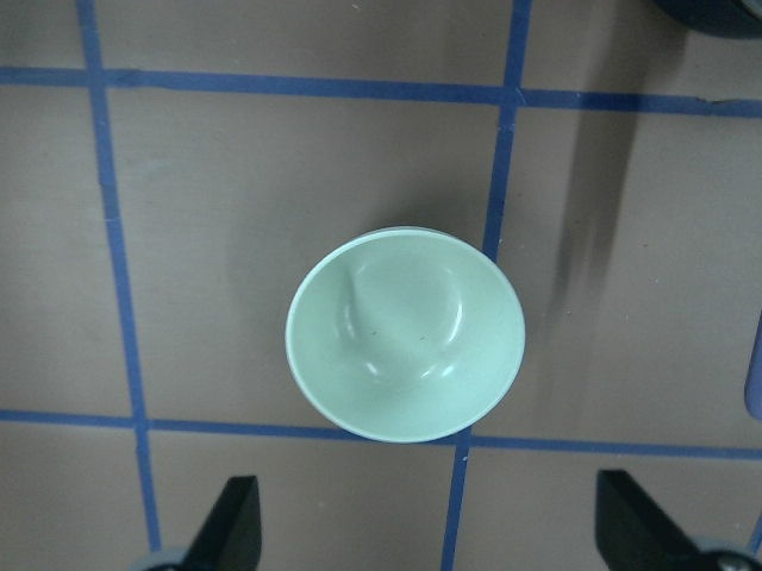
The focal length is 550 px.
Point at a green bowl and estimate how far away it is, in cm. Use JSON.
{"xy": [406, 320], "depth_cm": 32.7}
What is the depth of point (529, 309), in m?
0.333
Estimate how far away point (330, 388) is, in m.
0.310
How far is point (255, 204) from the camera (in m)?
0.311
